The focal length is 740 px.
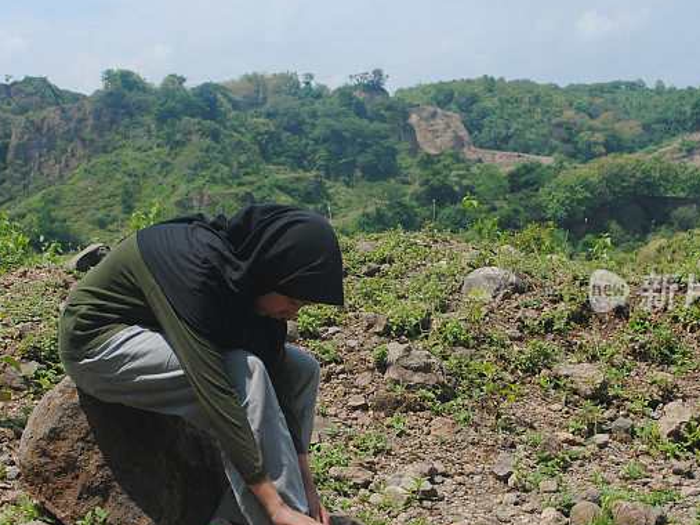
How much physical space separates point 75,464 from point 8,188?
5161cm

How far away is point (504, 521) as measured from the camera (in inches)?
139

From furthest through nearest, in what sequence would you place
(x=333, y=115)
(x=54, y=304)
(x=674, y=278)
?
(x=333, y=115) → (x=674, y=278) → (x=54, y=304)

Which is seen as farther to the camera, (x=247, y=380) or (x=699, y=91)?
(x=699, y=91)

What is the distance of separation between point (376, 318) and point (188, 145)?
1961 inches

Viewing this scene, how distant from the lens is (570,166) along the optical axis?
203ft

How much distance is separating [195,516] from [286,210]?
4.16 ft

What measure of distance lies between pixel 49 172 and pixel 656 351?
5160cm

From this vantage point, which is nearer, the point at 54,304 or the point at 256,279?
the point at 256,279

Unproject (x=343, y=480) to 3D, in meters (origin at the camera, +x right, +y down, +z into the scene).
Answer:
(-0.04, 1.10, 3.72)

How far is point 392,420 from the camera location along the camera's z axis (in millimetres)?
4431

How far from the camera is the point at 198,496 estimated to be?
294 centimetres

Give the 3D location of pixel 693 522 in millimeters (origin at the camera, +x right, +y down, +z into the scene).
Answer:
(1626, 1232, 3481)

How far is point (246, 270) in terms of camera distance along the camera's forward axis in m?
2.58

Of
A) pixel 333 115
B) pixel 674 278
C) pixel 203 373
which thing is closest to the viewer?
pixel 203 373

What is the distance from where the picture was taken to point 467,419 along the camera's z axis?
14.8 ft

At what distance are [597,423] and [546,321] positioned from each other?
3.71 feet

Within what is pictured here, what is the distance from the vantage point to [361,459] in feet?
13.2

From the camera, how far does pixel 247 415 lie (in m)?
2.55

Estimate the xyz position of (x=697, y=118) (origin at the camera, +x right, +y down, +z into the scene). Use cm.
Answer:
(3649, -1510, 7882)

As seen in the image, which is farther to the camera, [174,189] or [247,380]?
[174,189]

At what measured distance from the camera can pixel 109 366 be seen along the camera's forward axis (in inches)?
106

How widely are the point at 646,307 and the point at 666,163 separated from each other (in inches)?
2179
